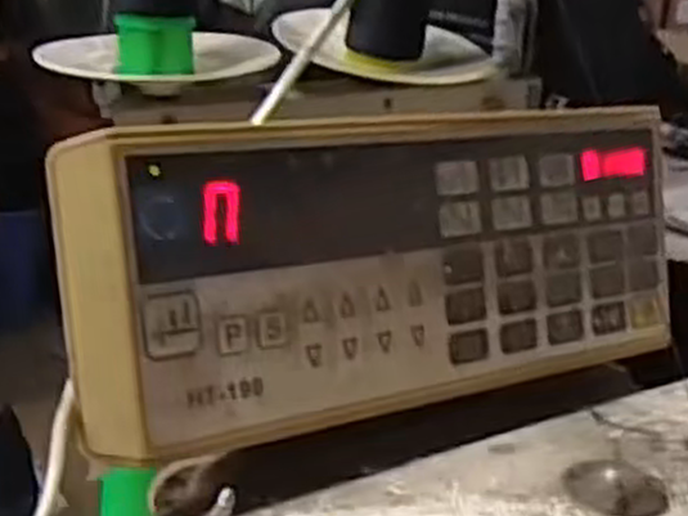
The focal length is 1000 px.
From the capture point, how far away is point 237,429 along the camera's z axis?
0.885ft

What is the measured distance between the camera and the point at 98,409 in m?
0.252

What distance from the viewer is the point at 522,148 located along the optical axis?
1.078ft

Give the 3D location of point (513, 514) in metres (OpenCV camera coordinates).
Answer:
(0.045, 0.067, 0.263)

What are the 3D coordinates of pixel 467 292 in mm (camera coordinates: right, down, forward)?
(38, 11, 315)

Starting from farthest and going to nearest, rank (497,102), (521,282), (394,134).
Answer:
(497,102) > (521,282) > (394,134)

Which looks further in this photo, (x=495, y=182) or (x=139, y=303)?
(x=495, y=182)

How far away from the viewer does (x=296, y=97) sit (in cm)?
55.0

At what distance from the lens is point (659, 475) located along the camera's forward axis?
0.950 feet

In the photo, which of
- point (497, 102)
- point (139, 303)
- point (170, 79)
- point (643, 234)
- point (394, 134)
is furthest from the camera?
point (497, 102)

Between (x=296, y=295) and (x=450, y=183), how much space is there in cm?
6.5

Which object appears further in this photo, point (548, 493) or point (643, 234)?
point (643, 234)

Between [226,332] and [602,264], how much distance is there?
0.148 m

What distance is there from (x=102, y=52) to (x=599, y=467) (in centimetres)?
35.5

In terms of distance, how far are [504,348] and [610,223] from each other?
0.209ft

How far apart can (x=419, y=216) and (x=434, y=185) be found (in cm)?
1.1

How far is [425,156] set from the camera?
0.304m

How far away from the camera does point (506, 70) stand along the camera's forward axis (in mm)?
615

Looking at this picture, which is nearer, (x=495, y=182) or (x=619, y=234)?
(x=495, y=182)

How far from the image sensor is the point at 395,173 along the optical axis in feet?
0.979

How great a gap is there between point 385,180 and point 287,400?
0.233ft

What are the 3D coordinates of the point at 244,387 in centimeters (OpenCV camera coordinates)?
(-2.7, 3.5, 27.0)

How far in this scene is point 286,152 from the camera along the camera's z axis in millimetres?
277
